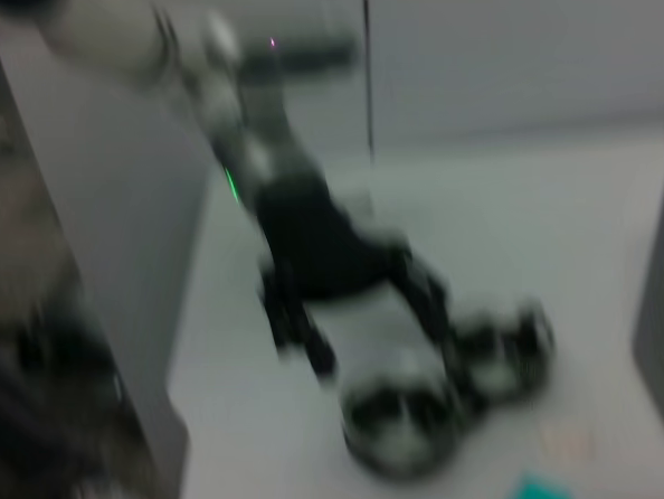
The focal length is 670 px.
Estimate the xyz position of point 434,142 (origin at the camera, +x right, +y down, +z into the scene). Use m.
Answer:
(0.099, -0.103, 0.655)

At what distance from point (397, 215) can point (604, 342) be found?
20.7 cm

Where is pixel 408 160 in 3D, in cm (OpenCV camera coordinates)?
(7.5, -8.7, 66.0)

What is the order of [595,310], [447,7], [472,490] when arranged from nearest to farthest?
[472,490], [595,310], [447,7]

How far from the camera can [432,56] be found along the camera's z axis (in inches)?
23.88

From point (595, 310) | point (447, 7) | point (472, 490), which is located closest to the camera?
point (472, 490)

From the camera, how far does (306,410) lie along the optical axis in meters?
0.434

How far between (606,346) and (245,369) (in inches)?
9.58

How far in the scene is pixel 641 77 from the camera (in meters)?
0.623

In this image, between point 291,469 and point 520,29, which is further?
point 520,29

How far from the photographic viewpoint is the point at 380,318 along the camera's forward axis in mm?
495

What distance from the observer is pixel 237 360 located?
47.4 centimetres

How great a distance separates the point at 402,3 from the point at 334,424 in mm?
356

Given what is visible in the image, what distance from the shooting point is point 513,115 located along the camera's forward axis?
64.4cm

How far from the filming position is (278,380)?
45.5cm

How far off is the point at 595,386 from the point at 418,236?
7.54 inches

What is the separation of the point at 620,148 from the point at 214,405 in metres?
0.450

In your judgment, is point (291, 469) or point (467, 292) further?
point (467, 292)

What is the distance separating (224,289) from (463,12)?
1.016ft

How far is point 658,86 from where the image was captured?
0.629 metres

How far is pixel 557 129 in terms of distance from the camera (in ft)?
2.132

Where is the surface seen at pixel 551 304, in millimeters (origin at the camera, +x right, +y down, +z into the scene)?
(158, 40, 489)

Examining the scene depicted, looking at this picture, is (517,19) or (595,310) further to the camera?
(517,19)
